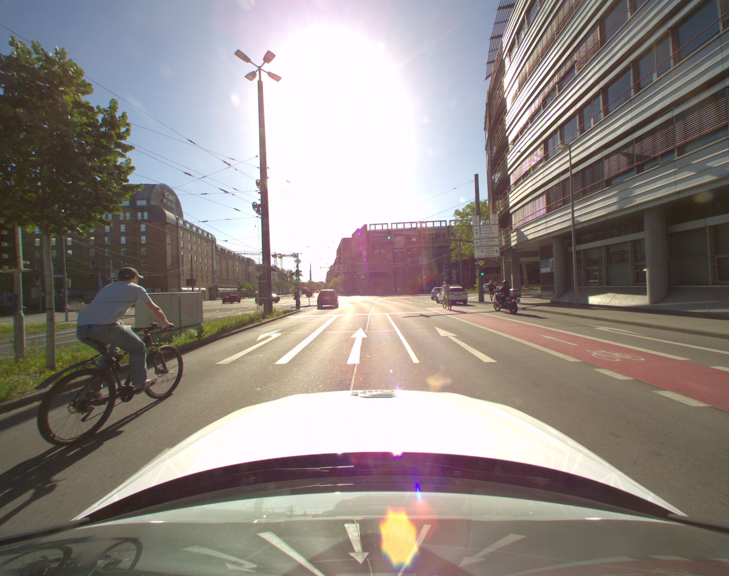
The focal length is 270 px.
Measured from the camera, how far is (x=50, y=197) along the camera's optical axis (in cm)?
530

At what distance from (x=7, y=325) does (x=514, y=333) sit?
27.2 meters

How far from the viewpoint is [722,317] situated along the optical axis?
29.9 feet

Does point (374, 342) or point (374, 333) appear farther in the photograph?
point (374, 333)

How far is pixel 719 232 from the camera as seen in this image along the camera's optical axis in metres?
9.98

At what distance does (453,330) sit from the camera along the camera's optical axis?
366 inches

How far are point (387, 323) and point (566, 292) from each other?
12854 millimetres

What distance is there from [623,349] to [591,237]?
490 inches

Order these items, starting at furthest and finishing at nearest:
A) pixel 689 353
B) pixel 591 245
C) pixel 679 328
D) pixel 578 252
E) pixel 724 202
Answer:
1. pixel 578 252
2. pixel 591 245
3. pixel 724 202
4. pixel 679 328
5. pixel 689 353

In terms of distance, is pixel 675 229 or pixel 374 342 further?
pixel 675 229

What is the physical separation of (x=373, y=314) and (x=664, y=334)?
11.4 m

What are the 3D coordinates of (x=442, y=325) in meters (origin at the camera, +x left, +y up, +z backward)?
(-2.82, -1.49, -10.49)

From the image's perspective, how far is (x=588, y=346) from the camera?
21.4 feet

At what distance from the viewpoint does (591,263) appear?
17.5 metres

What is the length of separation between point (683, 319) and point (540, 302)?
31.7 ft

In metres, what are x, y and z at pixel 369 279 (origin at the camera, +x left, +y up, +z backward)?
(0.13, 1.93, -79.12)

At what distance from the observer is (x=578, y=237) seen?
16.7m

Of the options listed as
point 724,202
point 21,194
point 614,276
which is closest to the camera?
point 21,194

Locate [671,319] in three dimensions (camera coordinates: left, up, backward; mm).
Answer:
(-10392, -1128, -9403)

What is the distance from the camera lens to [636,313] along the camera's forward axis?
11146 mm

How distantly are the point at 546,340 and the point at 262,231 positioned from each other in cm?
1393

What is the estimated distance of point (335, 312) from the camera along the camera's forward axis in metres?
17.3

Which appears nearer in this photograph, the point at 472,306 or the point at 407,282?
the point at 472,306
